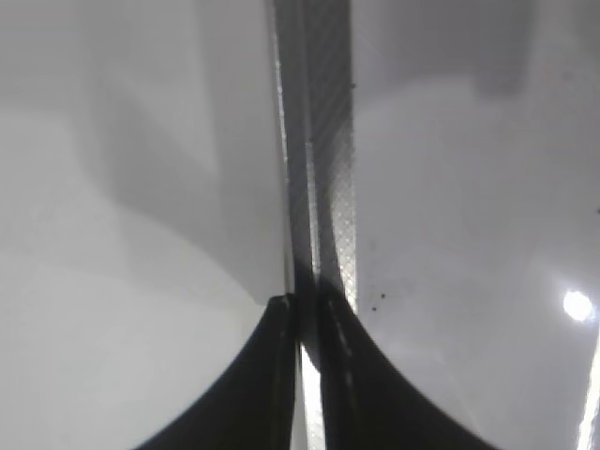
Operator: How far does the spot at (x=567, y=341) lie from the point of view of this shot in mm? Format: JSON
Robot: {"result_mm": 132}
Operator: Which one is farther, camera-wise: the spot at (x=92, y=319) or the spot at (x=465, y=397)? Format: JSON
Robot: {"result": "spot at (x=465, y=397)"}
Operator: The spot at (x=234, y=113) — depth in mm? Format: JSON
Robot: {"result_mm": 99}
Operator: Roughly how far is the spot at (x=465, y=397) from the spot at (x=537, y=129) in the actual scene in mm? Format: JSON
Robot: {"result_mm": 79}
